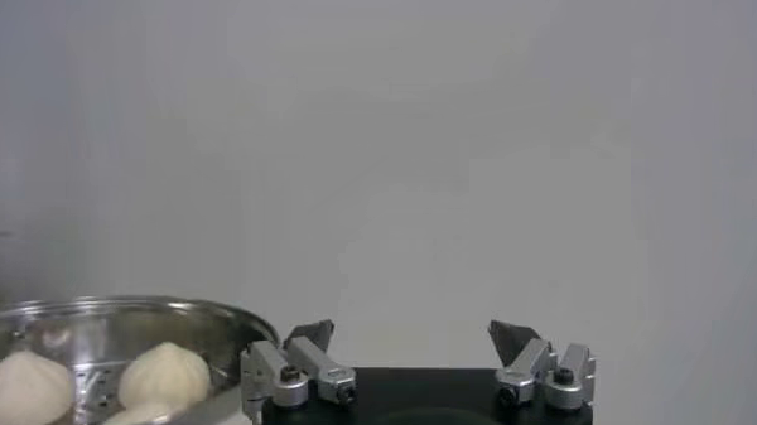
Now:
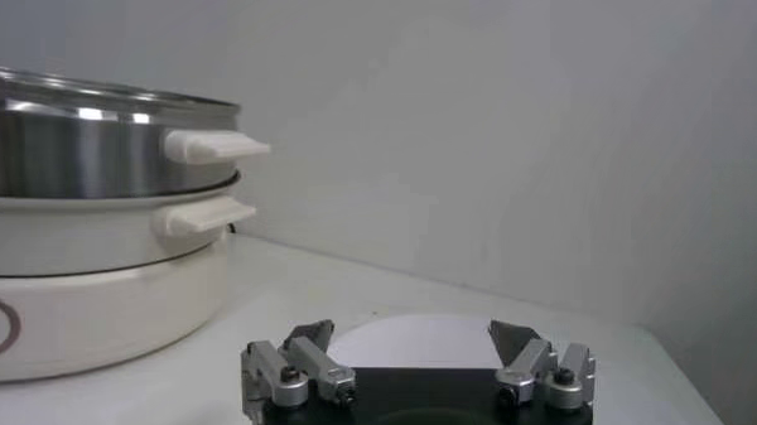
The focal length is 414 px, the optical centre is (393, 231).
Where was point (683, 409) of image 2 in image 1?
out of view
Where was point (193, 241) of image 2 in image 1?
out of view
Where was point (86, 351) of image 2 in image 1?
out of view
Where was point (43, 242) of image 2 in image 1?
out of view
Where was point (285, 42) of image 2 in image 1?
[352, 225]
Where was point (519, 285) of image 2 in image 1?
out of view
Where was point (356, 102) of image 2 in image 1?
[430, 293]
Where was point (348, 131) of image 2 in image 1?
[421, 326]
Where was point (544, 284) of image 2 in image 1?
out of view
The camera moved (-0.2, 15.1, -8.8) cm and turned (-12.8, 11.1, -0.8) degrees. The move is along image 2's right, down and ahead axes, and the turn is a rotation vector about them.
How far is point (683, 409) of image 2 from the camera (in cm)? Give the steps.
Same point in image 1: out of view, so can't triangulate
Depth ~ 41.3 cm
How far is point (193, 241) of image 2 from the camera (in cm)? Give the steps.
Same point in image 1: out of view, so can't triangulate
Depth ~ 37.6 cm
